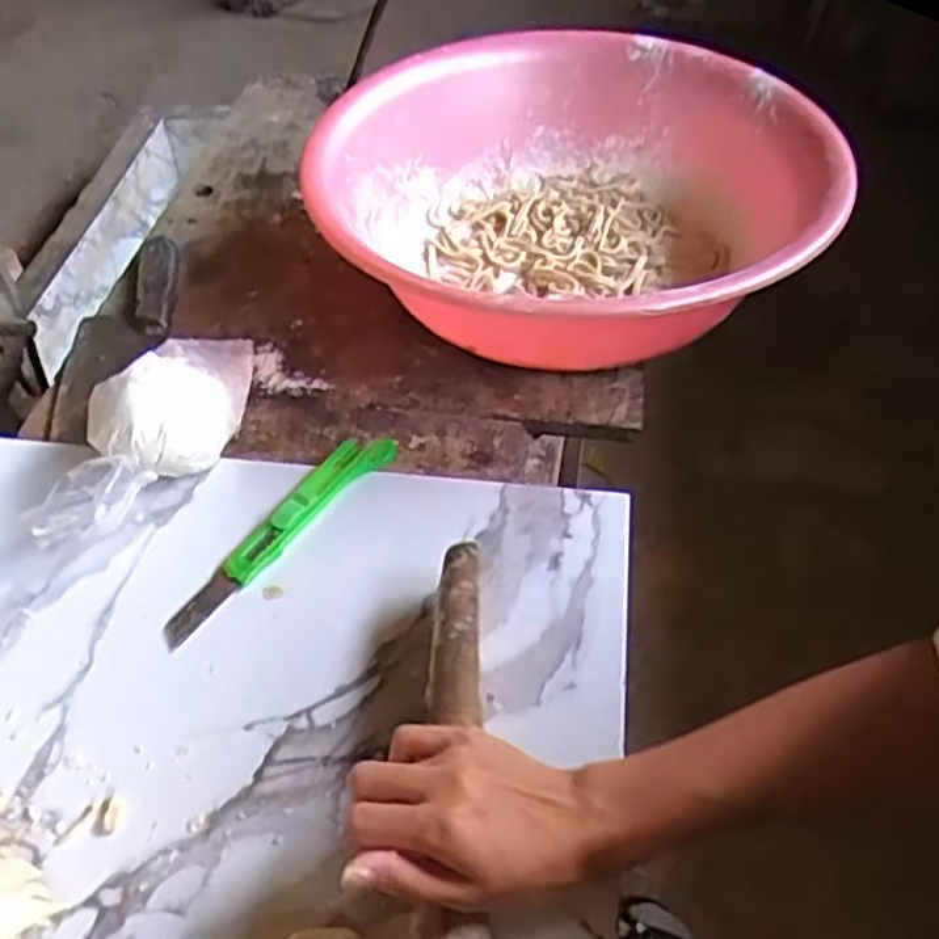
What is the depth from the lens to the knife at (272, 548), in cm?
55.4
